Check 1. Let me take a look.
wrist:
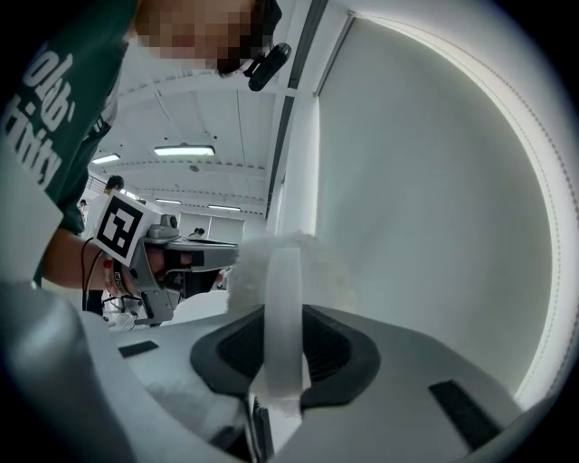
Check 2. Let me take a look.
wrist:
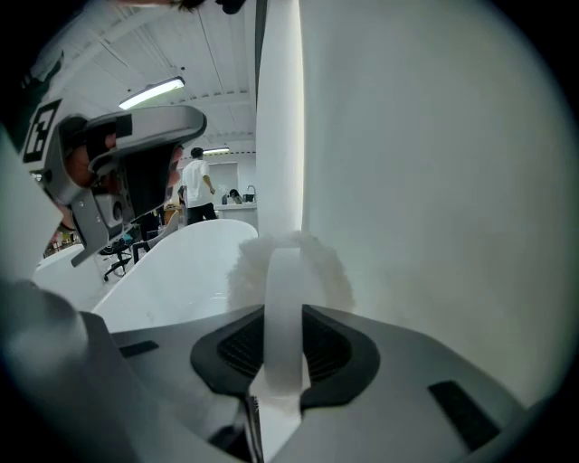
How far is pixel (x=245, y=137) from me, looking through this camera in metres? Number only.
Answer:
3.40
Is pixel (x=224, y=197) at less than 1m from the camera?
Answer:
No
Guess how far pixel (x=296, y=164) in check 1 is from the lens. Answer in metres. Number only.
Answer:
0.79
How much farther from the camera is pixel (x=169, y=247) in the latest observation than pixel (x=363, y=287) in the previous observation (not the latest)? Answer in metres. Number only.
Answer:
0.44
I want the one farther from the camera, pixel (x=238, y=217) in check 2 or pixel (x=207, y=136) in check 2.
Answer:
pixel (x=207, y=136) in check 2
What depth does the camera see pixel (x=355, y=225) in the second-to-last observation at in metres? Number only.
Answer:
0.39
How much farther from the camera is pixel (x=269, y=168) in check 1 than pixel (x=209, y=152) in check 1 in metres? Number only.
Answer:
0.65
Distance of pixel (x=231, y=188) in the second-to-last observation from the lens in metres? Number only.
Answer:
3.64
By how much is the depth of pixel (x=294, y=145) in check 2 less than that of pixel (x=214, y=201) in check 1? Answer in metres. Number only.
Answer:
3.70
